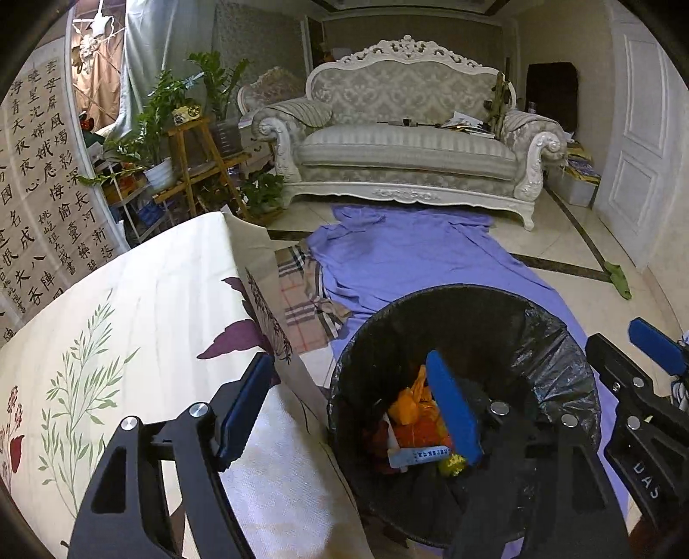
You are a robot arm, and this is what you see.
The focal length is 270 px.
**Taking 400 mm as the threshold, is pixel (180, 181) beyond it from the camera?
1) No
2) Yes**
2) Yes

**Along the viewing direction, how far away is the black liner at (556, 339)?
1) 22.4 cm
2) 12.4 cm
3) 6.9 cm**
1) 22.4 cm

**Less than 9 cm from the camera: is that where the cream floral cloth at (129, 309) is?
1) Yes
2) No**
2) No

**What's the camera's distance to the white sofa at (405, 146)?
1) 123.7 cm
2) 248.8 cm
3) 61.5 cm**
1) 123.7 cm

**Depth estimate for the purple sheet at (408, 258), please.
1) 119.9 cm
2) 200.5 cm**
1) 119.9 cm

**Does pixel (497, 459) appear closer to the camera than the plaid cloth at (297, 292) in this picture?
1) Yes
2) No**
1) Yes

